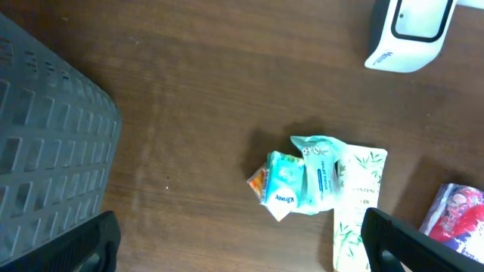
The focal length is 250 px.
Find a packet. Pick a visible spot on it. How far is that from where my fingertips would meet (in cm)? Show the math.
Where the fingertips would meet: pixel (239, 223), depth ≈ 9.5 cm
Packet: pixel (321, 148), depth ≈ 35.4 cm
Ahead = object depth - fingertip depth = 35.4 - 9.5 = 25.9 cm
Right of the fingertips ≈ 11.6 cm
Down from the fingertips ≈ -1.6 cm
Straight-line distance = √(ahead² + right² + down²) = √(25.9² + 11.6² + (-1.6)²) = 28.4 cm
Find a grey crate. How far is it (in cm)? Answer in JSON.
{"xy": [61, 119], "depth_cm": 22.9}
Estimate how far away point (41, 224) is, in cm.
23.1
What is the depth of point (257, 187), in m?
0.371
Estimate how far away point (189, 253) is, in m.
0.376
